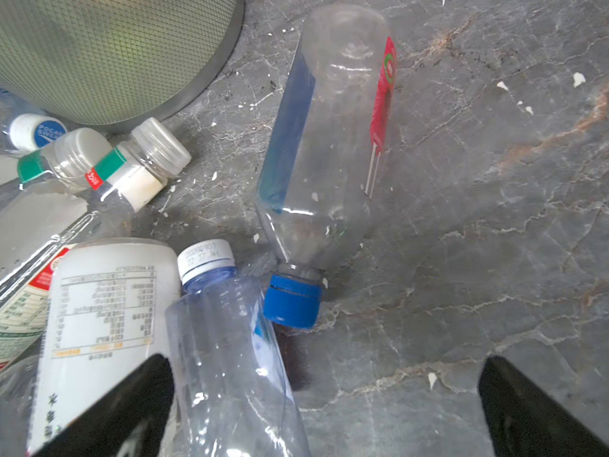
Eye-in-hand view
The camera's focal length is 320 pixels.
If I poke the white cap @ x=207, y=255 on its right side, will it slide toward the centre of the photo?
no
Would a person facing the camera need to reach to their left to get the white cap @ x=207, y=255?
no
